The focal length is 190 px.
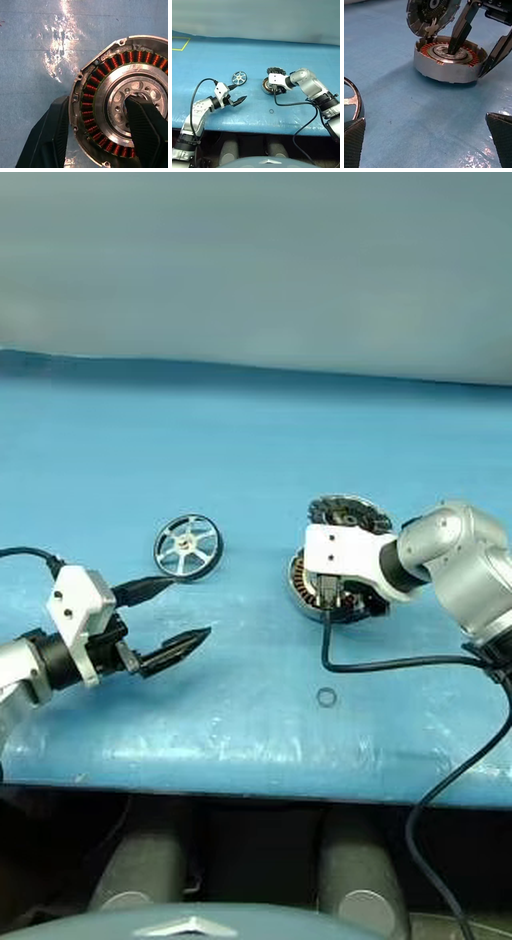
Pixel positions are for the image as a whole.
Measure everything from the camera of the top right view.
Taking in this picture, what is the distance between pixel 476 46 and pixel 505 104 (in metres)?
0.095

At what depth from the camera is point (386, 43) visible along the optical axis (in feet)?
1.111

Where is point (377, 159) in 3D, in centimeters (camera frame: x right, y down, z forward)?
(-4.2, 6.2, 14.3)

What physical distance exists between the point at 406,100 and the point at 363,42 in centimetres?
18.6

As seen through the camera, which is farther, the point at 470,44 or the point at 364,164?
the point at 470,44

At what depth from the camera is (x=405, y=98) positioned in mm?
212

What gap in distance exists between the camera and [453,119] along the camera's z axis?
19.3cm

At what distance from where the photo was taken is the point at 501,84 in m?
0.255

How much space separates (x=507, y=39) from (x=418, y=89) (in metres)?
0.116

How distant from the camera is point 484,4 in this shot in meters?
0.237

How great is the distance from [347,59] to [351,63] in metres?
0.014

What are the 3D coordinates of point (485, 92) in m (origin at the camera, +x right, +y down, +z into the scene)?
(0.071, 0.011, 0.239)

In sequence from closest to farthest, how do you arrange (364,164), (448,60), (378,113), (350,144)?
(350,144)
(364,164)
(378,113)
(448,60)

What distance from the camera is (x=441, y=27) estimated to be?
0.278 metres

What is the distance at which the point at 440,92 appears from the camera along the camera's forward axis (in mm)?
229

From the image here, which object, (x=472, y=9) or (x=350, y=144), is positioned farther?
(x=472, y=9)

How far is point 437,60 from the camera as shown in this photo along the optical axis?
0.763 ft

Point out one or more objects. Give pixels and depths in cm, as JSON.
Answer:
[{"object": "lid", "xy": [434, 5], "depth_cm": 24.3}, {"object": "motor housing", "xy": [450, 63], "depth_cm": 23.1}]
